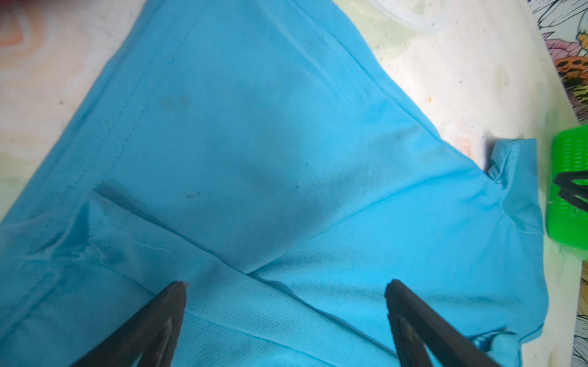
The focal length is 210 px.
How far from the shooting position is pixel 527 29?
1.131 ft

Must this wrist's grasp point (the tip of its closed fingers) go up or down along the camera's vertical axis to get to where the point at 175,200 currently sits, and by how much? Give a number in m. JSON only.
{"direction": "up", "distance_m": 0.039}

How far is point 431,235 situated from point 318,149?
0.153 metres

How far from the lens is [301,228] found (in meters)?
0.142

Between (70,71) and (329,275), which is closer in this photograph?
(70,71)

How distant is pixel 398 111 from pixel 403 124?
0.014 meters

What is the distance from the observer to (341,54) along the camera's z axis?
0.162 metres

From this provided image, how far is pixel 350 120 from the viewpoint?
0.164 meters

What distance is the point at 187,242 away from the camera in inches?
4.45

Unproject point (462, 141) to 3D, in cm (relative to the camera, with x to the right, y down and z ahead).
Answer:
(21.1, -3.9, 24.6)

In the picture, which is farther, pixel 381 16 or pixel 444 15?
pixel 444 15

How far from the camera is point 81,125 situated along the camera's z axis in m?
0.096

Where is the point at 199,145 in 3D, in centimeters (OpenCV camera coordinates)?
(-4.9, -1.7, 11.7)

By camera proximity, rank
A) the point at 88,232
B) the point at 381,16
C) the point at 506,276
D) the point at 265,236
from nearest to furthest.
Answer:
the point at 88,232 → the point at 265,236 → the point at 381,16 → the point at 506,276

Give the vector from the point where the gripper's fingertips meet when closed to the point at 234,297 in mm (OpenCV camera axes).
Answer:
(-30, 15, 26)

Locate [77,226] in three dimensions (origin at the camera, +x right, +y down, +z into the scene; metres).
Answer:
(-0.094, 0.021, 0.093)

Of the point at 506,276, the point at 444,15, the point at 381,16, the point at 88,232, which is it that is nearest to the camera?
the point at 88,232

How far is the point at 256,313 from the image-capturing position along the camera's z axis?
0.125 m

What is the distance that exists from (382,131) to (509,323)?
317mm

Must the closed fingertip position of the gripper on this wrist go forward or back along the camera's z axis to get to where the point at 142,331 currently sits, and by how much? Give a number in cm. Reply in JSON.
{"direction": "back", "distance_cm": 2.5}

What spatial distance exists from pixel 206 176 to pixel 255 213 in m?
0.036

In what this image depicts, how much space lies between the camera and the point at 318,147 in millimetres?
151

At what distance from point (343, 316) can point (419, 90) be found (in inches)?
8.30

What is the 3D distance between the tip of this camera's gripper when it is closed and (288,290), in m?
0.050

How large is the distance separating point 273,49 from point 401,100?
0.128 metres

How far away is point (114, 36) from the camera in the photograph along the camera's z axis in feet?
0.336

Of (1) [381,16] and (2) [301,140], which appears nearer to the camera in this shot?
(2) [301,140]
